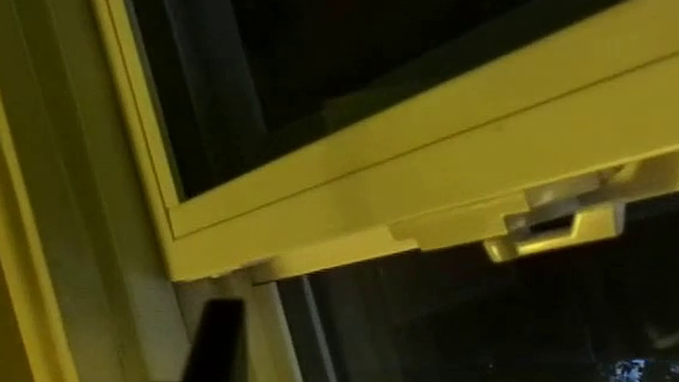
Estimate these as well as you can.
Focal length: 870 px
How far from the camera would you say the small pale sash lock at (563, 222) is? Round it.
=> 24 cm
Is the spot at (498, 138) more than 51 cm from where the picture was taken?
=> No
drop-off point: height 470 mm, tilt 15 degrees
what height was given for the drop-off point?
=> 470 mm
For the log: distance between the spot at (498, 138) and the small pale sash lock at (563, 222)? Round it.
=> 3 cm
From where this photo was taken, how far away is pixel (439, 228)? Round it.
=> 26 cm
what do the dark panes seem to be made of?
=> glass, it looks like
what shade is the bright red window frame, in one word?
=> yellowish
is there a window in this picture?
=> yes, there's a window with a pale frame.
